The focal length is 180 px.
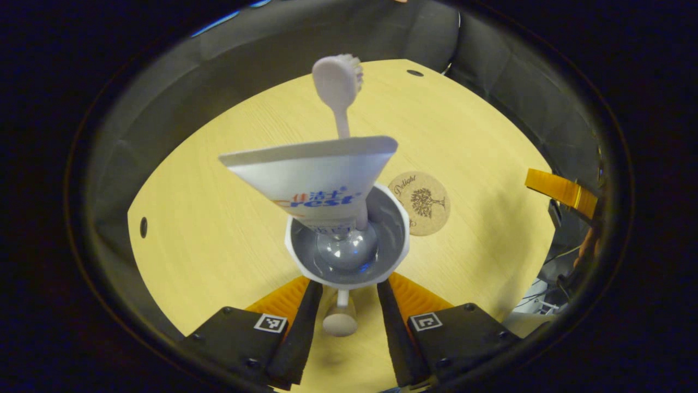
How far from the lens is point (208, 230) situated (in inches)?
8.63

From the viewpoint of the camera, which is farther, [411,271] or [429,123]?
[429,123]

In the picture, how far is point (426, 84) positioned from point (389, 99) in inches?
8.03

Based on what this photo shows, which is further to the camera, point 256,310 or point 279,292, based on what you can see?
point 279,292

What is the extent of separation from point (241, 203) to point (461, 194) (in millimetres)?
356

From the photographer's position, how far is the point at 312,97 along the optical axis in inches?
13.60

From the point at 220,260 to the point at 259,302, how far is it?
191mm

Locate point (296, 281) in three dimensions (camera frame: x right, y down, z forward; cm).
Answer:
(-4.2, 7.5, 11.8)

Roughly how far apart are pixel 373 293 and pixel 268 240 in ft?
0.530

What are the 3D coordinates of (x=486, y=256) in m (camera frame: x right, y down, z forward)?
(0.222, 0.107, 0.197)

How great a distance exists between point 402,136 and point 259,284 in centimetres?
35.6

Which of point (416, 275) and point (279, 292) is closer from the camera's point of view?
point (279, 292)

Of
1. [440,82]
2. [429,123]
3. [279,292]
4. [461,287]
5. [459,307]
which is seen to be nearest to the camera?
[459,307]

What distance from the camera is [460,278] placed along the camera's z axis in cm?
18.8

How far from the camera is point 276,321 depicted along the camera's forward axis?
6.1cm

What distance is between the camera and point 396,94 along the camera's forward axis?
34.6cm

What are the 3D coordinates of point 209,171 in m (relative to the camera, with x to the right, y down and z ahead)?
(-0.291, -0.064, 0.271)

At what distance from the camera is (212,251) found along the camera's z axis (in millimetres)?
205

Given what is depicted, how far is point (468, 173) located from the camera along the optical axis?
256 millimetres

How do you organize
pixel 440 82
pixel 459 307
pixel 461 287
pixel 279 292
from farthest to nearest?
pixel 440 82, pixel 461 287, pixel 279 292, pixel 459 307

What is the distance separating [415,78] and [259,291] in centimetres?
69.9

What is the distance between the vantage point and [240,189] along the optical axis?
25.1 centimetres

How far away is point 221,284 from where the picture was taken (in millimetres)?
183
